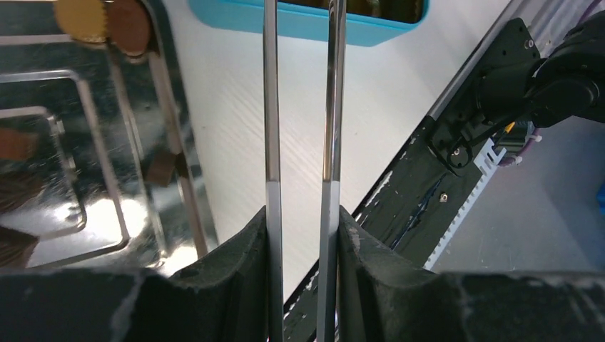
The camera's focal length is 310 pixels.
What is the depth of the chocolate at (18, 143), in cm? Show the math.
Real size ≈ 1.9 cm
Edges: (18, 131), (18, 160)
Size in the image = 160 - 131 = 29 px
Distance from the camera = focal length · real size / size in the image = 310 · 1.9 / 29 = 20.3 cm
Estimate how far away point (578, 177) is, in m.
0.469
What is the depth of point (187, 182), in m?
0.242
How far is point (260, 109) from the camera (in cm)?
26.3
